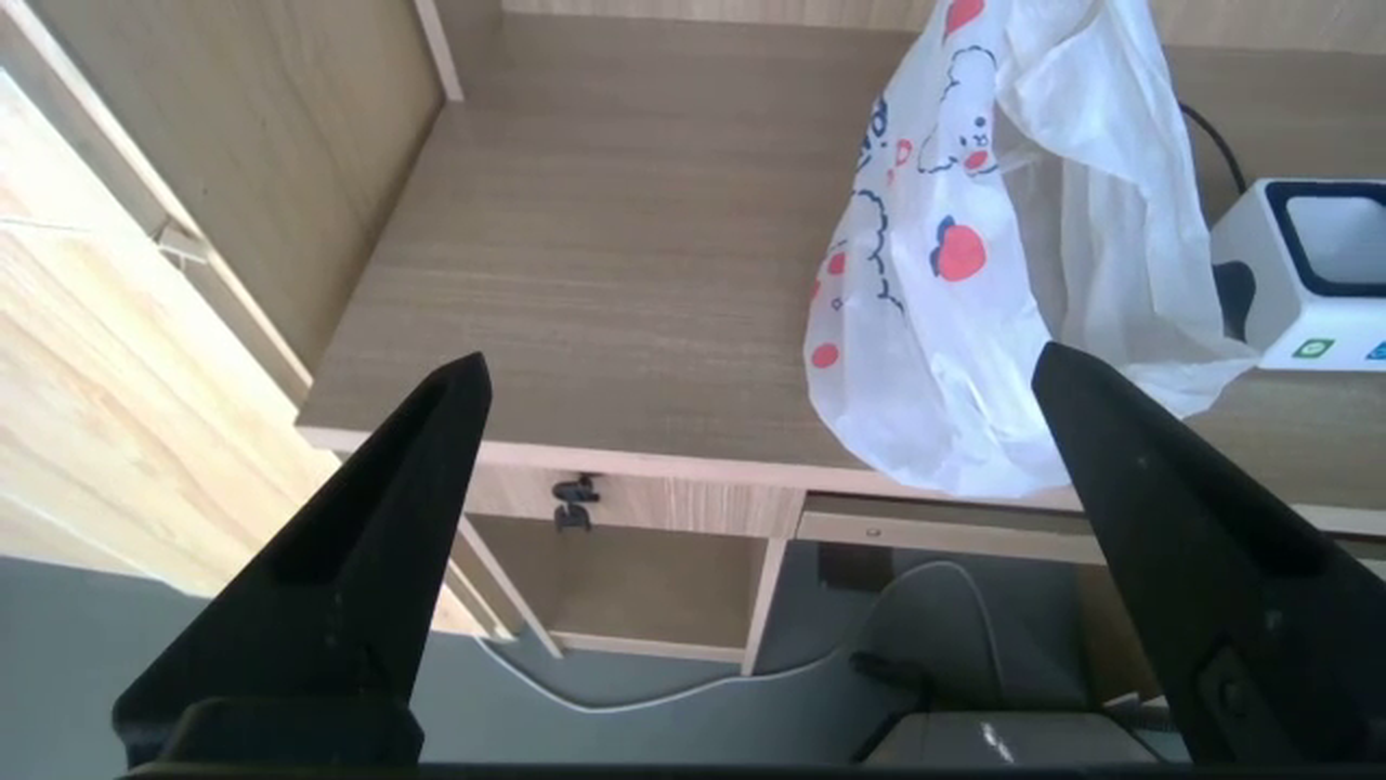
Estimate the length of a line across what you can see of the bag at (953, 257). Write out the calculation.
Actual size ≈ 24.6 cm
Endpoints: (813, 298), (1194, 187)
Size in pixels = sqrt((1194 - 813)^2 + (298 - 187)^2) = 397 px
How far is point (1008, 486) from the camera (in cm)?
36.7
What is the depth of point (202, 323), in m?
0.43
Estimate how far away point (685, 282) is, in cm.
50.6
